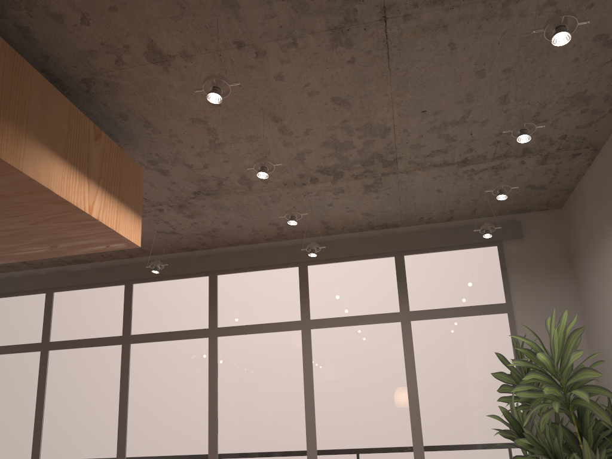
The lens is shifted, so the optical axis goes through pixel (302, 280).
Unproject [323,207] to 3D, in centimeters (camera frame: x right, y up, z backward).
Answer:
(20, 69, -496)

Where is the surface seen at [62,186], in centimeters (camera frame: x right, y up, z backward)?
(-125, 49, -275)

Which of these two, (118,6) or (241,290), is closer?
(118,6)

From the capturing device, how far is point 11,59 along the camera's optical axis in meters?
2.47

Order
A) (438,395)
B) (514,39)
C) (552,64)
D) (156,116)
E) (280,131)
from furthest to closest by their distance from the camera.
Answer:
(438,395)
(280,131)
(156,116)
(552,64)
(514,39)

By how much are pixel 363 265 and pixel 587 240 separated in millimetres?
2073

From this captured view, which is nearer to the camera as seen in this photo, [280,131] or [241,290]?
[280,131]

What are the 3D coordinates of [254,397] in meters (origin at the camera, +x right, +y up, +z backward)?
(-0.49, -1.19, -5.40)

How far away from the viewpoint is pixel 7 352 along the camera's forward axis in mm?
6135

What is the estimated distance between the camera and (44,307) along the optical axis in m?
6.19

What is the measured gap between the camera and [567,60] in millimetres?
3067

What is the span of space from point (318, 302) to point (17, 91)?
3571mm

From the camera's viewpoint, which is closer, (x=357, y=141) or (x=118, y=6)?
(x=118, y=6)

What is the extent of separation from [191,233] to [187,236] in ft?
0.32

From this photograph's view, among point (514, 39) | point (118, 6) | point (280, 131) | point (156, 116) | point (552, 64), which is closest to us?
point (118, 6)

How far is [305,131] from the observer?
12.0 ft

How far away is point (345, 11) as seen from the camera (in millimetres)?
2626

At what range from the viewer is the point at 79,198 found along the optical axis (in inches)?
114

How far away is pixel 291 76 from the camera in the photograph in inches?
122

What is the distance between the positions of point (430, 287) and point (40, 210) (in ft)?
12.1

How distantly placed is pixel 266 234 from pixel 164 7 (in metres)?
3.15

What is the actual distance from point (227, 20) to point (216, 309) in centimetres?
353

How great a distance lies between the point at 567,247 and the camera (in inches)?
203
